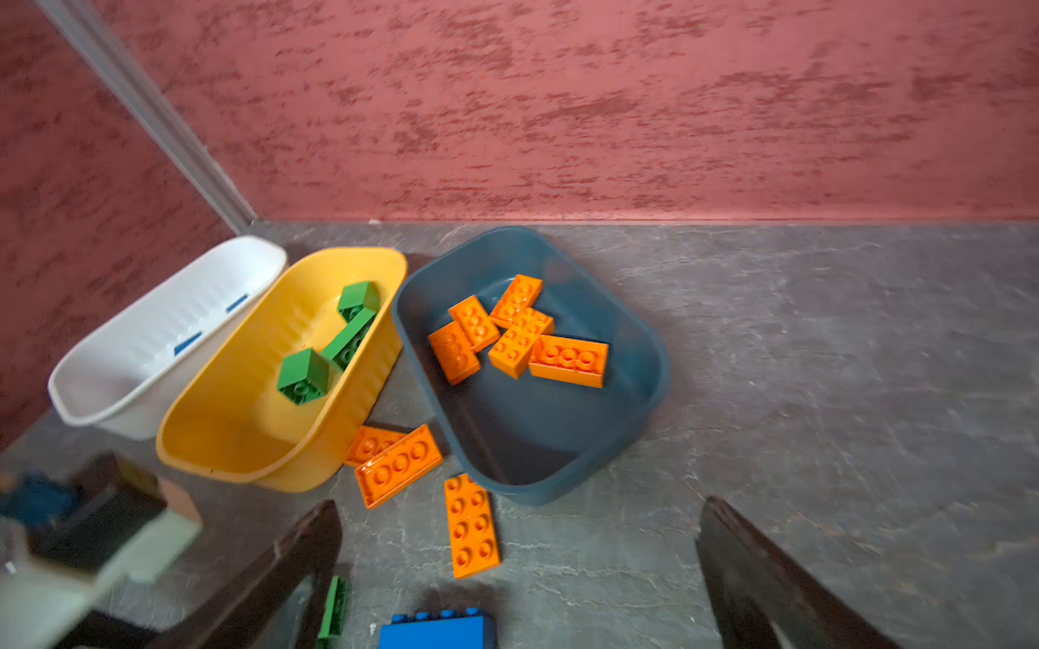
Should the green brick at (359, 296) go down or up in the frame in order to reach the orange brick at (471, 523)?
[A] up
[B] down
B
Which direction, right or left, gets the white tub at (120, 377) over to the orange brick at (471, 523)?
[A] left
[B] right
B
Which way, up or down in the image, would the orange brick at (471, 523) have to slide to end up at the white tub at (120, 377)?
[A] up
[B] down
A
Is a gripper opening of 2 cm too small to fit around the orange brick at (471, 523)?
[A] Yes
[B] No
A
